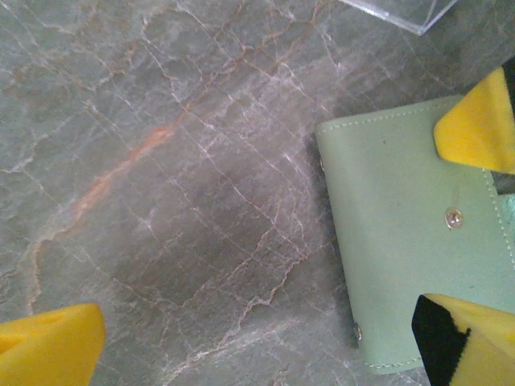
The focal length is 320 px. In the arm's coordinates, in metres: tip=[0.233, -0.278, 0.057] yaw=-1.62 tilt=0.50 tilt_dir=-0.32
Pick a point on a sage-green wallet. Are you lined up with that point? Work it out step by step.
Sage-green wallet: at (419, 223)
Spot straight below the gripper: (244, 275)
Gap right in the picture: about 0.073 m
Gap up in the picture: about 0.022 m
Picture right, in the arm's axes = (cos(yaw), sin(yaw)) = (cos(-1.62), sin(-1.62)) = (-0.049, -0.999)
Picture up, in the arm's axes = (-sin(yaw), cos(yaw)) = (0.999, -0.049)
Move = gap right * picture right + gap up * picture up = 0.073 * (-0.049, -0.999) + 0.022 * (0.999, -0.049) = (0.018, -0.074) m
Goal = tip + move = (0.233, -0.278) + (0.018, -0.074) = (0.251, -0.352) m
Distance to move = sqrt(0.018^2 + (-0.074)^2) = 0.076 m
Lined up (within 0.02 m)? 0.076 >= 0.02, so no
